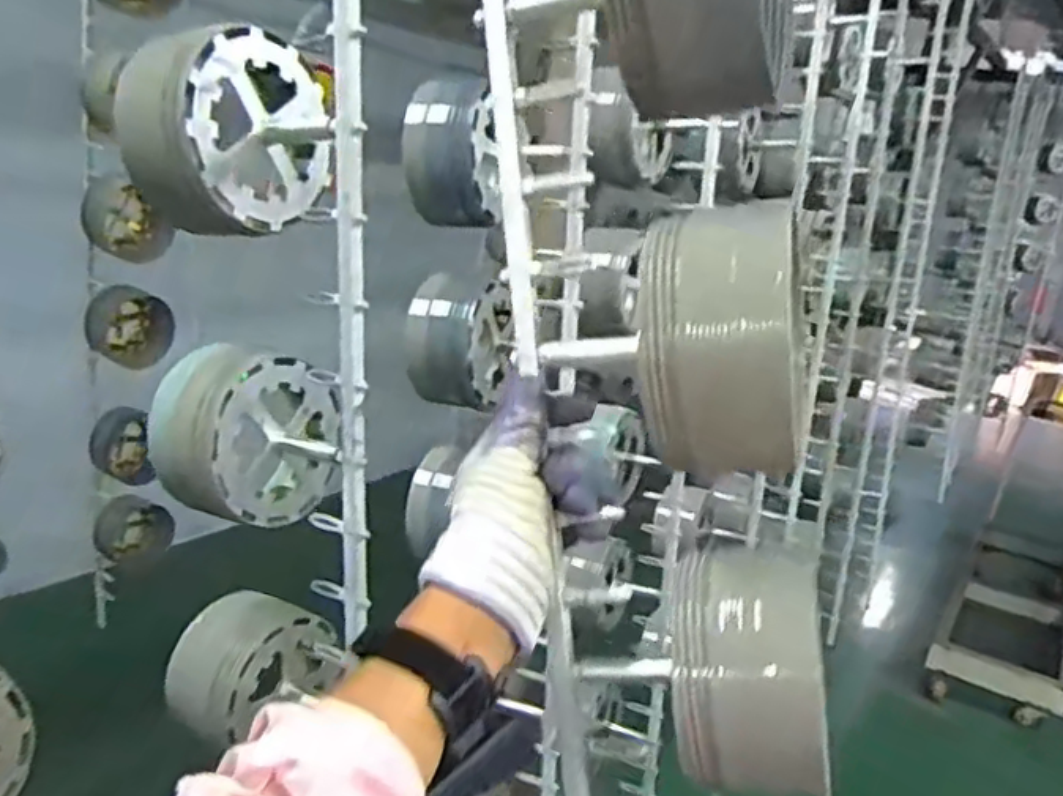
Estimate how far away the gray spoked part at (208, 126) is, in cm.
62.2
